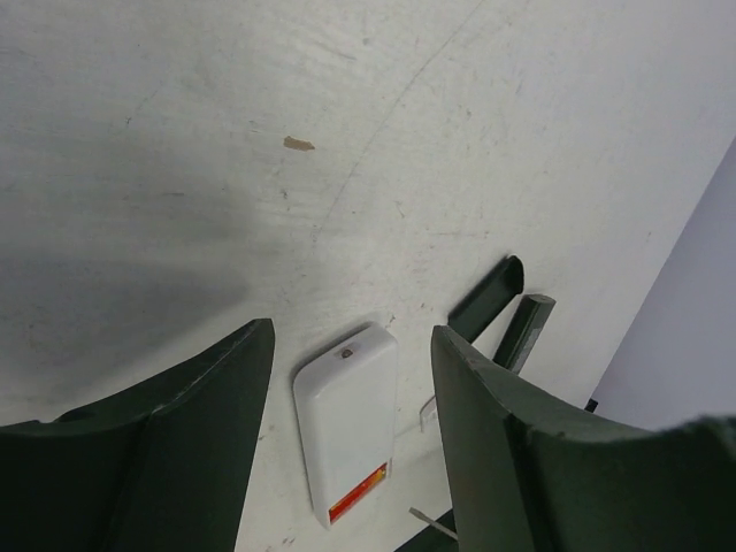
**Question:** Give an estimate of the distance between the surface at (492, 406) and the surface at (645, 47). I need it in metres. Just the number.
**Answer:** 0.32

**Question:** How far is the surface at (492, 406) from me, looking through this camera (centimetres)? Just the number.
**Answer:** 8

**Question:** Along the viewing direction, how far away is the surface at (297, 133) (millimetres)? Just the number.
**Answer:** 146

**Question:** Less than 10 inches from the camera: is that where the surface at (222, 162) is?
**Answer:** yes

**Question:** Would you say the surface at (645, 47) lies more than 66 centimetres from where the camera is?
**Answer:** no

